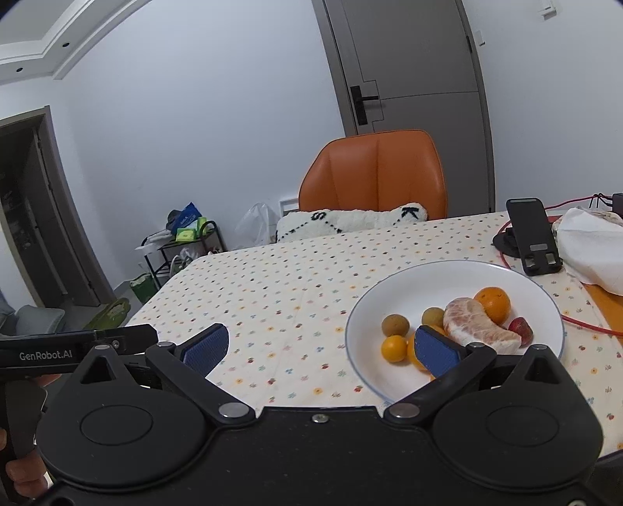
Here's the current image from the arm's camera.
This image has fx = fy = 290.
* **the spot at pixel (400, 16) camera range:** 1.2 m
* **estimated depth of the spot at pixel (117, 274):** 2.4 m
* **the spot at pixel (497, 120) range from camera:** 1.3 m
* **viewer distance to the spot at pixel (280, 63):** 1.5 m
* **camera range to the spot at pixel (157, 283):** 2.1 m
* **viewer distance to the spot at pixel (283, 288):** 0.4 m
